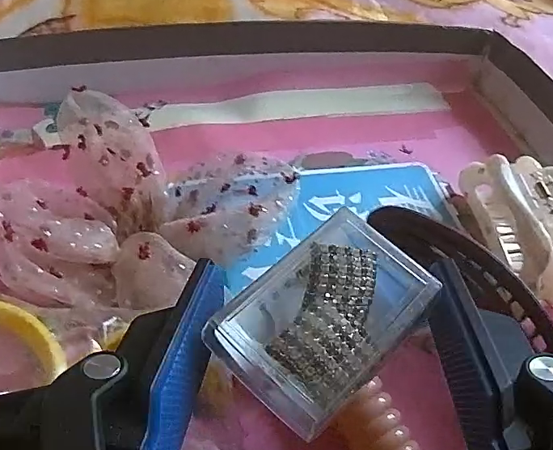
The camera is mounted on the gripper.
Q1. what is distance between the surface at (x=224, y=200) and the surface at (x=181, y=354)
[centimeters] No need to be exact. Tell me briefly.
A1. Roughly 8 cm in a straight line.

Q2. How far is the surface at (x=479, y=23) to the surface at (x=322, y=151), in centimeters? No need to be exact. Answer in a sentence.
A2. My estimate is 22 cm.

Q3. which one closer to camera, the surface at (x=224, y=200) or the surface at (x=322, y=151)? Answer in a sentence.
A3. The surface at (x=224, y=200) is nearer.

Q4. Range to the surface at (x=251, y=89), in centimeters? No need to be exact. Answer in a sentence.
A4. It's about 25 cm away.

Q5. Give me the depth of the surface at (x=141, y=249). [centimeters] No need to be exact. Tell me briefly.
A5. Somewhere near 14 cm.

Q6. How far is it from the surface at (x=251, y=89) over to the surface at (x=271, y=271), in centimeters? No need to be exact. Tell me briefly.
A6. Looks like 16 cm.

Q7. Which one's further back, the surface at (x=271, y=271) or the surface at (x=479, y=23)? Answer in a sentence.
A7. The more distant is the surface at (x=479, y=23).

